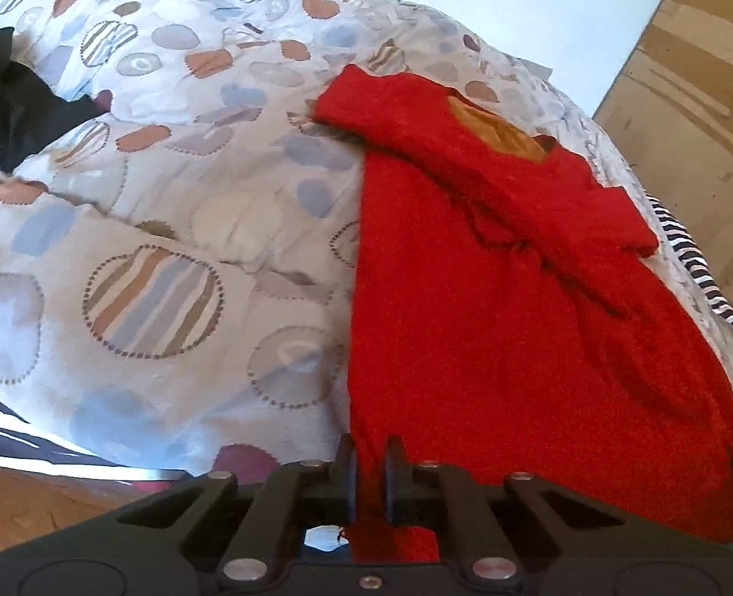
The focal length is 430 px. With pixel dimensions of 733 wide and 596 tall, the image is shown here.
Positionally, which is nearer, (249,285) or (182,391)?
(182,391)

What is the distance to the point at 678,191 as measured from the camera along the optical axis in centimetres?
103.7

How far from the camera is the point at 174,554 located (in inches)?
2.24

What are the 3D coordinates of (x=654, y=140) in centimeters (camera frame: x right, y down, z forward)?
(98.5, -57.9, 115.3)

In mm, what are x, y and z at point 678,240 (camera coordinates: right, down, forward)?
(683, -148, 746)

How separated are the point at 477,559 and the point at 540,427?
176 millimetres

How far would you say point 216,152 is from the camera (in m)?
0.285

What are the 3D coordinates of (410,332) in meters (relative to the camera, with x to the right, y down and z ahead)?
(0.024, 0.019, 0.232)

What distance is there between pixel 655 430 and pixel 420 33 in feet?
2.268

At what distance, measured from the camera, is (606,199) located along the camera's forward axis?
1.638 feet

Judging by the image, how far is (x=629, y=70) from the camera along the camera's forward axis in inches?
50.84

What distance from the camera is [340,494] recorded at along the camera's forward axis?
9.2cm

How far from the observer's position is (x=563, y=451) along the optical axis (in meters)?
0.205

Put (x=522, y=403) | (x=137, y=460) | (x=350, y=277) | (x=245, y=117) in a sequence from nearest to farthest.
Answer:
(x=137, y=460) < (x=522, y=403) < (x=350, y=277) < (x=245, y=117)

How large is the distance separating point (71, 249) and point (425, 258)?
0.232 metres

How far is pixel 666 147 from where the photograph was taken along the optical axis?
109.9cm

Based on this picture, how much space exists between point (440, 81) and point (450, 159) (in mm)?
349

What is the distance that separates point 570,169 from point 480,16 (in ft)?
3.738

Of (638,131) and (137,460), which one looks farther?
(638,131)

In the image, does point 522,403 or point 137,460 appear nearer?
point 137,460

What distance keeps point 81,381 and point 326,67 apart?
19.44 inches

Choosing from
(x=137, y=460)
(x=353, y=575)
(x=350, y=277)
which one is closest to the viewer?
(x=353, y=575)

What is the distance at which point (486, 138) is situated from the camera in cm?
49.9
